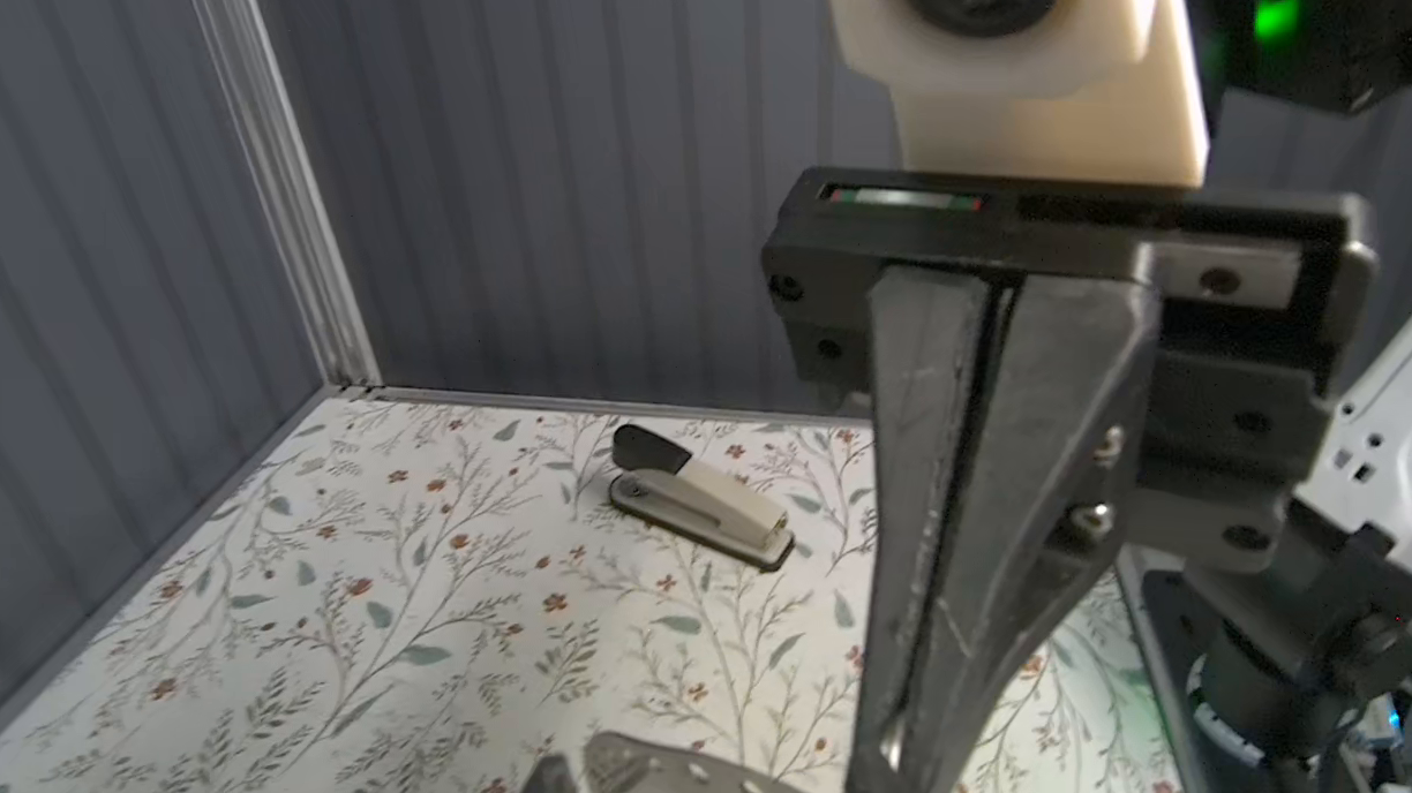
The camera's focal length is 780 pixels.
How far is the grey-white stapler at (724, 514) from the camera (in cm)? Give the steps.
Actual size ≈ 14.9 cm
Edge pixels: (612, 458), (791, 548)
Size in the image = √((791 − 612)² + (548 − 458)²) = 200 px
Depth = focal length × actual size / size in the image = 780 × 14.9 / 200 = 58.1 cm
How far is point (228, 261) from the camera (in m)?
0.703
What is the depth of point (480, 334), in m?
0.806
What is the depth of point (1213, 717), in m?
0.426
